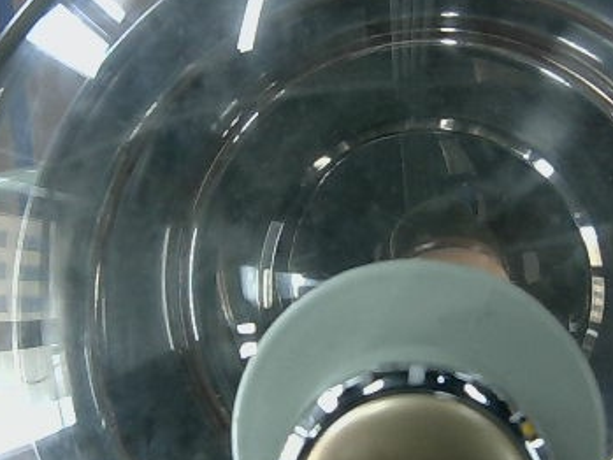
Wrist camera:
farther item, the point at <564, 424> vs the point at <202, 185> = point at <202, 185>
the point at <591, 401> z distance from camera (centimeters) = 15.1
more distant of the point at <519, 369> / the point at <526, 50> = point at <526, 50>
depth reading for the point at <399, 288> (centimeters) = 15.4
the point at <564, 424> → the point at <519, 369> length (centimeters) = 1.4
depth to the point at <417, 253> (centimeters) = 29.0
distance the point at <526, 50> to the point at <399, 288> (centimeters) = 12.8
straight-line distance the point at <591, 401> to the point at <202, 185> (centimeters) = 15.7
